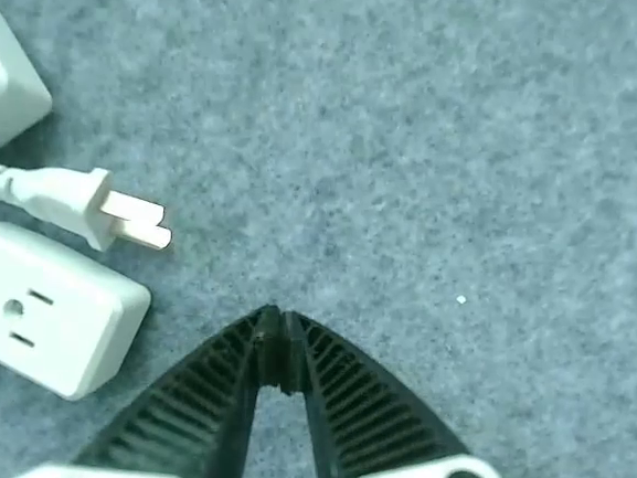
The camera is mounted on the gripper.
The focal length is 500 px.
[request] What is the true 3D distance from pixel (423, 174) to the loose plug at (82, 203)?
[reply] I get 9.0 cm.
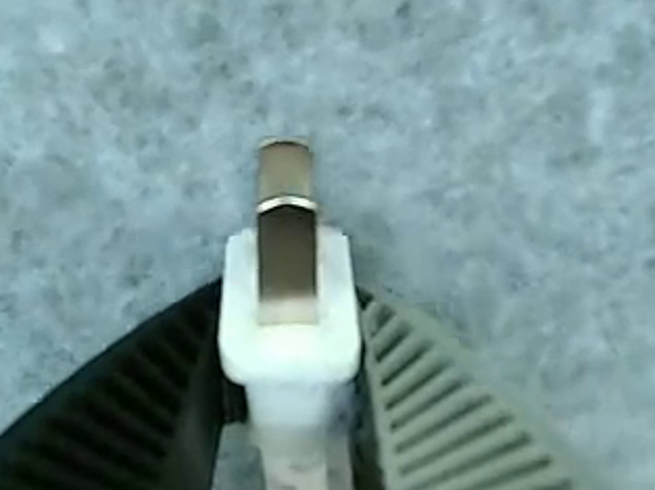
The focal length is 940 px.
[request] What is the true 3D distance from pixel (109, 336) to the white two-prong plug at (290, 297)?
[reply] I get 5.6 cm.
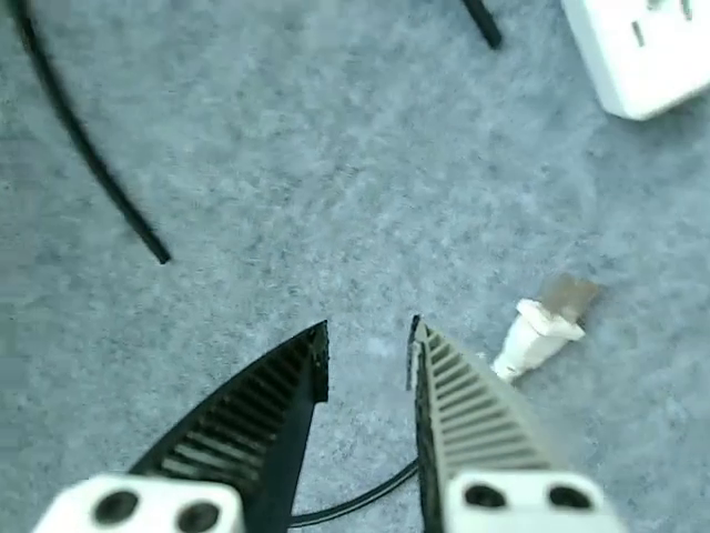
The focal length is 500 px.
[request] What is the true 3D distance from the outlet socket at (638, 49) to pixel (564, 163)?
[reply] I get 3.9 cm.
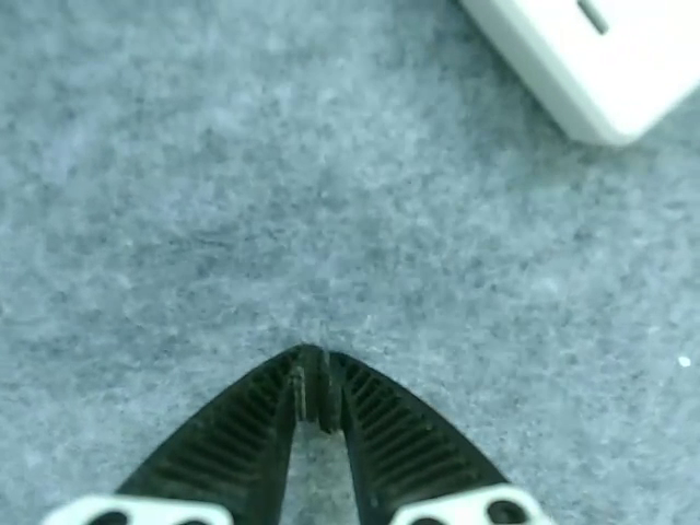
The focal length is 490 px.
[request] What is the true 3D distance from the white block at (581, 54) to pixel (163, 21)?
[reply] I get 9.1 cm.
